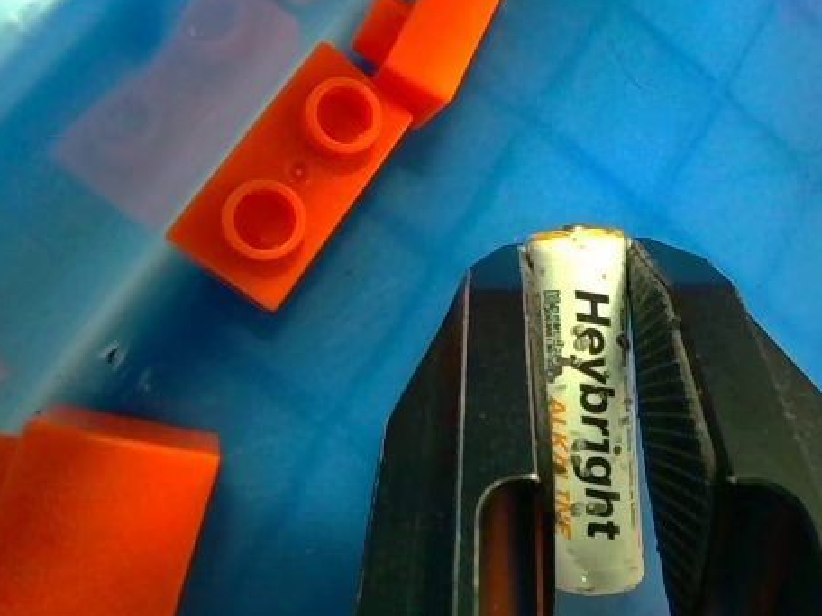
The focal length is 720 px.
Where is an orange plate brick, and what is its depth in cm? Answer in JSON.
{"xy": [256, 224], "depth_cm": 8.9}
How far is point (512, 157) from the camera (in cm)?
11.6
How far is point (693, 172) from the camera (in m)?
0.128
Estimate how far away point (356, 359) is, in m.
0.103
